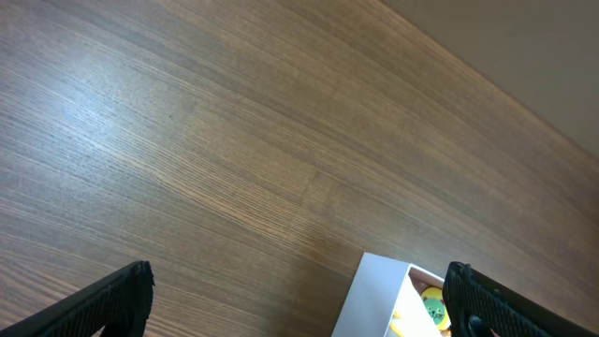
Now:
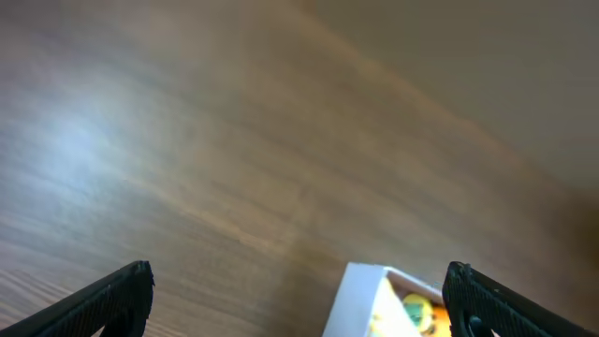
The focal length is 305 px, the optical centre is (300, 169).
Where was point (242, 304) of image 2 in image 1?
[248, 294]
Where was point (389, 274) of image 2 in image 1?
[411, 271]
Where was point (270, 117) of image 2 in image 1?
[282, 87]
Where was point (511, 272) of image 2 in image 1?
[541, 263]
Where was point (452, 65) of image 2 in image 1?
[497, 26]
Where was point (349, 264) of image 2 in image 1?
[366, 254]
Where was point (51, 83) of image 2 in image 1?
[30, 45]
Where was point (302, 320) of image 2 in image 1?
[312, 312]
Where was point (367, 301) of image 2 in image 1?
[385, 300]
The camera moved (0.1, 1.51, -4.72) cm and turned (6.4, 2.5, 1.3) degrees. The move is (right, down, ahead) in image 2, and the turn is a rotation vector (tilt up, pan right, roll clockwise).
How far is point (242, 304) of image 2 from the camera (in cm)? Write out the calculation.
In image 1: (248, 294)
Lens distortion: small
Corrected for the turn = (248, 294) rotated by (-6.4, -2.5, -1.3) degrees = (234, 339)
Disparity in y = 339 - 304 = 35 px
Pixels from centre = 339 - 169 = 170 px
Depth = (focal length × move down - pixels from centre × move ahead) / disparity = (305 × 1.51 - 170 × (-4.72)) / 35 = (460.55 - (-802.4)) / 35 = 1262.95 / 35 = 36.1 cm
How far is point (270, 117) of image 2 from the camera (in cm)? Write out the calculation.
In image 1: (282, 87)
Lens distortion: small
Corrected for the turn = (282, 87) rotated by (-6.4, -2.5, -1.3) degrees = (268, 123)
Disparity in y = 123 - 117 = 6 px, too small to triangulate
Depth ≈ 44.3 cm
